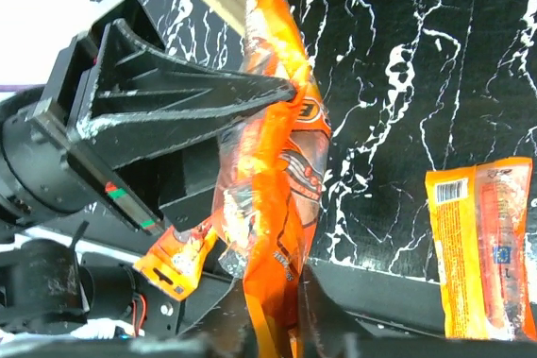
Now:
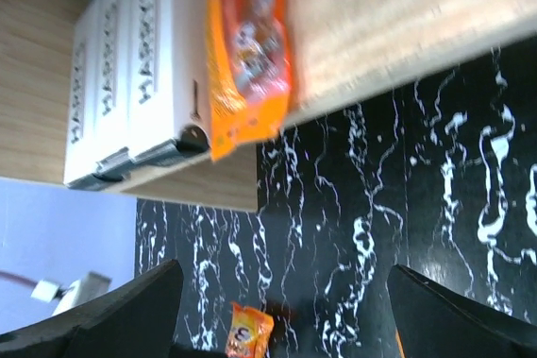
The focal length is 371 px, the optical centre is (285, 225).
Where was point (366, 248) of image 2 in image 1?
[402, 81]
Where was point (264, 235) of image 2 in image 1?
hidden
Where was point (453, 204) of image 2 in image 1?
[535, 25]
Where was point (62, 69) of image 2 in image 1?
out of view
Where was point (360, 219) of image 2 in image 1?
[400, 47]
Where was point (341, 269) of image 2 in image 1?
[361, 107]
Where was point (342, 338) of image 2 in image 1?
[346, 190]
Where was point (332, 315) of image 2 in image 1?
[338, 162]
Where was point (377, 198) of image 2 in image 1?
[429, 21]
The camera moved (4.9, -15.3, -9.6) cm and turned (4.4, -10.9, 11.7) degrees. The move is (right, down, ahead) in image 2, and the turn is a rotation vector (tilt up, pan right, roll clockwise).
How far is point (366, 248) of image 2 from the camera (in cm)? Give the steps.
Match in image 1: (402, 81)
Lens distortion: small
With the camera's turn undone = (402, 81) rotated by (-4.4, 10.9, -11.7) degrees = (449, 75)
Disparity in y = 75 - 248 = -173 px
Pixels from centre = 75 - 225 = -150 px
Depth = (focal length * move down - pixels from centre * move ahead) / disparity = (371 * (-15.3) - (-150) * (-9.6)) / (-173) = (-5676.3 - 1440) / (-173) = -7116.3 / (-173) = 41.1 cm
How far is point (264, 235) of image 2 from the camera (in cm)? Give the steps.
Match in image 1: hidden, so can't triangulate
Depth by eye: about 51.5 cm
